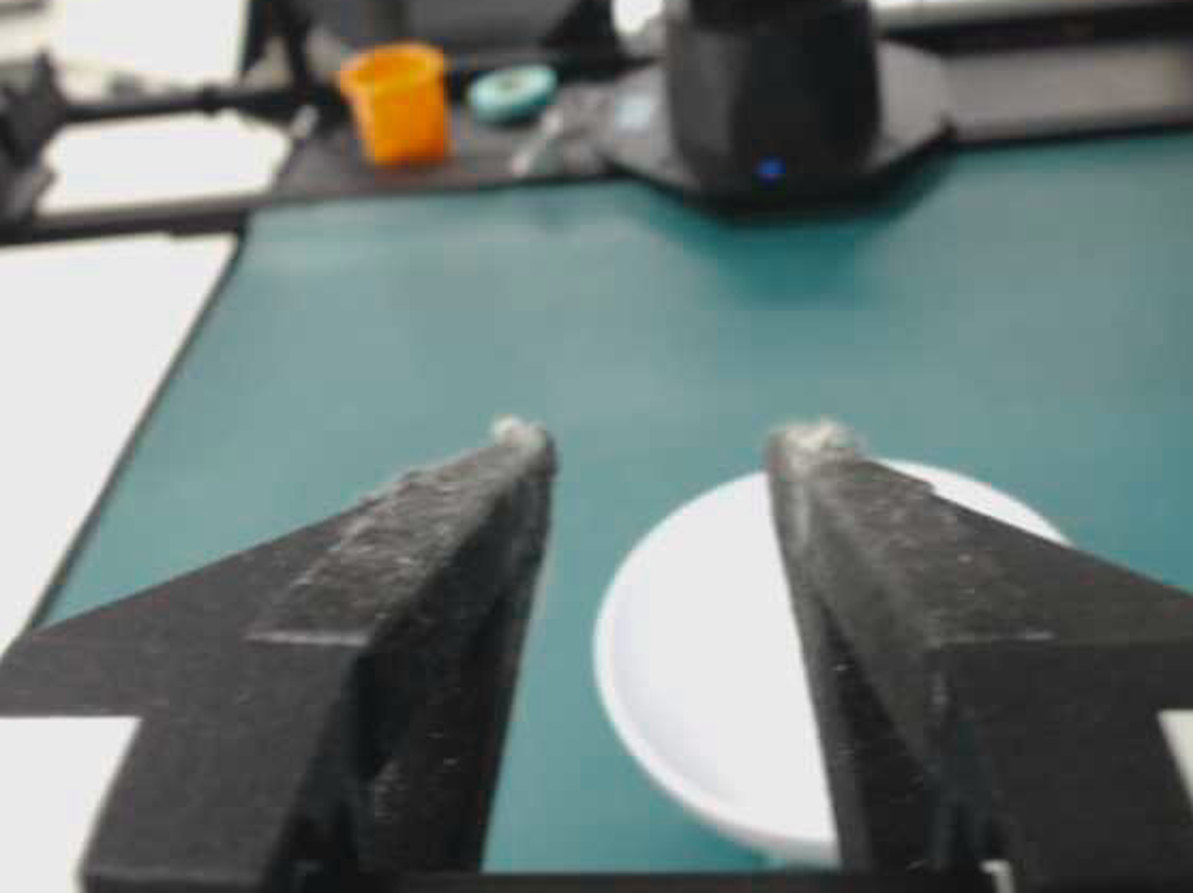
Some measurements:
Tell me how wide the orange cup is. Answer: roughly 0.061 m
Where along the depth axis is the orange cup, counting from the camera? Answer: I'd estimate 0.839 m.
